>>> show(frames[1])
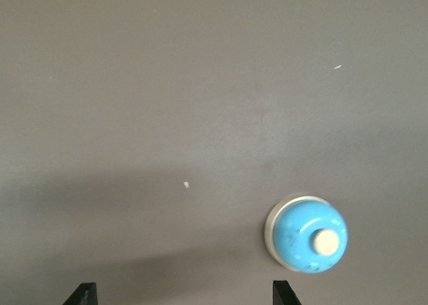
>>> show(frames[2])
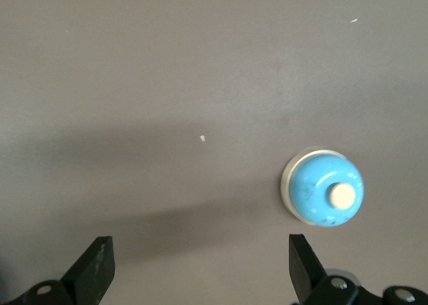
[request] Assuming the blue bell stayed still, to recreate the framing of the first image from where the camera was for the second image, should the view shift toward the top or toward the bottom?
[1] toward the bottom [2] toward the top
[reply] [2]
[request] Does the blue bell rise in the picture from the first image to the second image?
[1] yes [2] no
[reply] [1]
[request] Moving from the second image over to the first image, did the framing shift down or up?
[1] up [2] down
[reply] [1]
